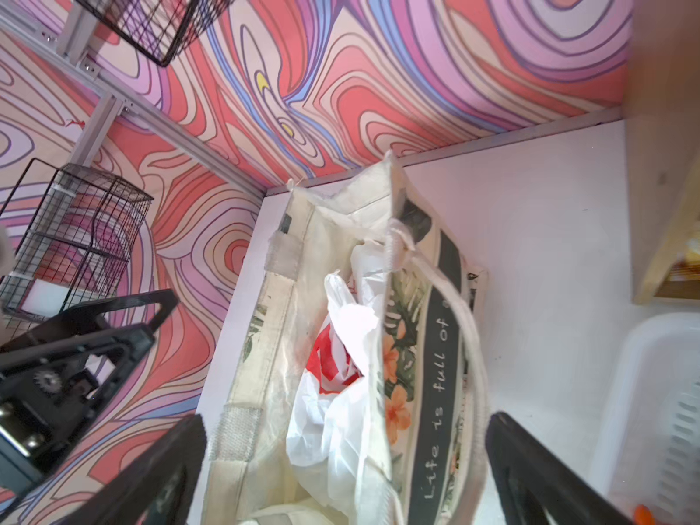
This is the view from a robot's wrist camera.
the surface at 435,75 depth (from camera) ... 43.1 centimeters
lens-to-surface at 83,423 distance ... 16.2 centimeters
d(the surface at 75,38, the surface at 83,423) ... 62.7 centimeters
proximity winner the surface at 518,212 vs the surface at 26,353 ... the surface at 26,353
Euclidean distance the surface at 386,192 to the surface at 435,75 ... 29.5 centimeters
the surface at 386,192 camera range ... 24.0 centimeters
